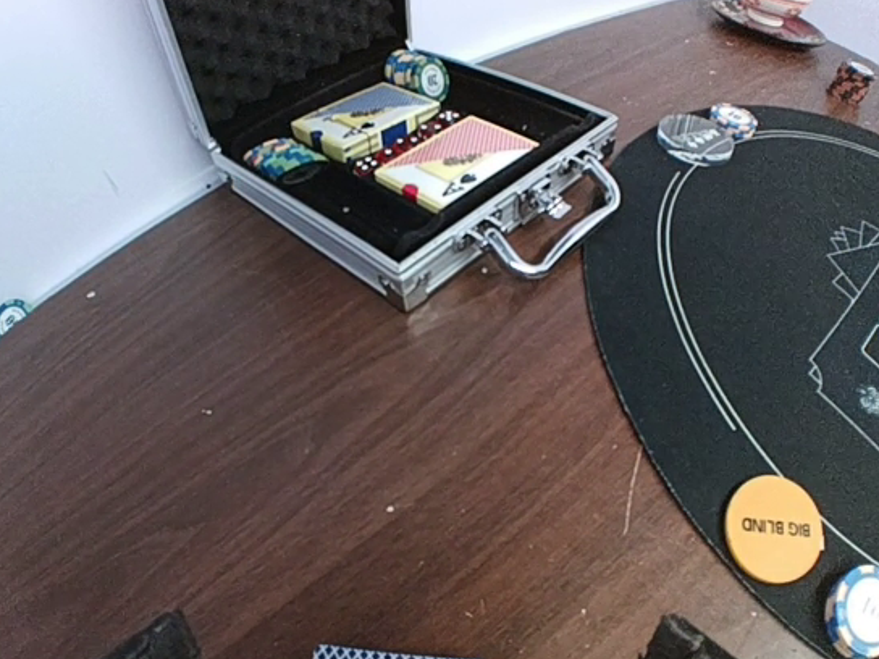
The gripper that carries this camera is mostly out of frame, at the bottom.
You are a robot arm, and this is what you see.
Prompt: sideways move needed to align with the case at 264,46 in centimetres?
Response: Left 11.2 cm.

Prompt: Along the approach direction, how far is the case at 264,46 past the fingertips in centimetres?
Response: 33.9 cm.

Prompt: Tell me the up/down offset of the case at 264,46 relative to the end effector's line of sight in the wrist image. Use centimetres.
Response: Up 16.4 cm.

